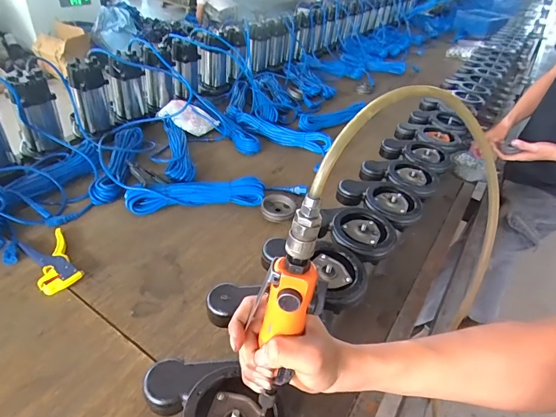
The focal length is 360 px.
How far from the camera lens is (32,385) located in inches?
22.48

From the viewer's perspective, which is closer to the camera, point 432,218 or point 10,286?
point 10,286

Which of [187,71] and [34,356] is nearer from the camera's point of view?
[34,356]

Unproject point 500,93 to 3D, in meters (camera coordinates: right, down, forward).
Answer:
(1.243, -0.641, 2.012)

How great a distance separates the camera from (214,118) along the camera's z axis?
1.213m

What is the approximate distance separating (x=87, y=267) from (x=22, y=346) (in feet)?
0.599

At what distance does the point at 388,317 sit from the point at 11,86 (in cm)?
104.5

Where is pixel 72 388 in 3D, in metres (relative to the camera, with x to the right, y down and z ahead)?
(-0.327, 0.286, 0.574)

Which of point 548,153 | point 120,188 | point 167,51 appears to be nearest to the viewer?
point 120,188

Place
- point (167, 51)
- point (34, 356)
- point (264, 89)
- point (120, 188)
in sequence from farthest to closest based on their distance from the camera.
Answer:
point (264, 89) > point (167, 51) > point (120, 188) > point (34, 356)

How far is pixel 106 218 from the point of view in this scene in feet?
2.871

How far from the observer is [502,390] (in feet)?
1.096

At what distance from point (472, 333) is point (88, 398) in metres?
0.558

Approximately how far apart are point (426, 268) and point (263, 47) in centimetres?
134.7

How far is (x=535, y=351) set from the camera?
1.098 feet

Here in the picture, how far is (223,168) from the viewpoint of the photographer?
1.244 meters

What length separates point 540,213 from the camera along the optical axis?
104.7 centimetres

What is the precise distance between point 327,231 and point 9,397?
0.572 m

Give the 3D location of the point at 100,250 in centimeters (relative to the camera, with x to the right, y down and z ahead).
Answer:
(-39.4, 9.4, 79.9)

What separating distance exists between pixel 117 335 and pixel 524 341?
0.610 metres

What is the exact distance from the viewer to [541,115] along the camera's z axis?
1.125m

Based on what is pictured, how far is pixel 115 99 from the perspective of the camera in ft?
3.946

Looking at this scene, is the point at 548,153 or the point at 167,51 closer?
the point at 548,153
